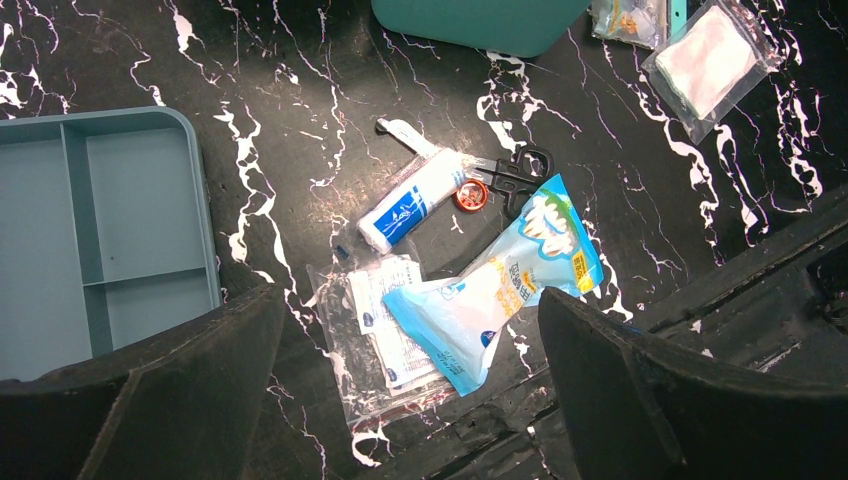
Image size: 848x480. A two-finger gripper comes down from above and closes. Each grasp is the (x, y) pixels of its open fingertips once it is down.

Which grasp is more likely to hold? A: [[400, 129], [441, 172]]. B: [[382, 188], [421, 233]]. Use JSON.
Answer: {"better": "B", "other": "finger_hits_object"}

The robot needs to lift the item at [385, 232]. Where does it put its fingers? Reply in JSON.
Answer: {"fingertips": [[388, 176], [435, 227]]}

